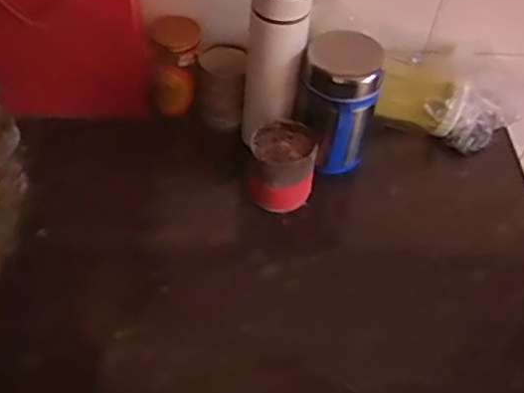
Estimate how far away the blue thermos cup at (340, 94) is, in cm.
76.3
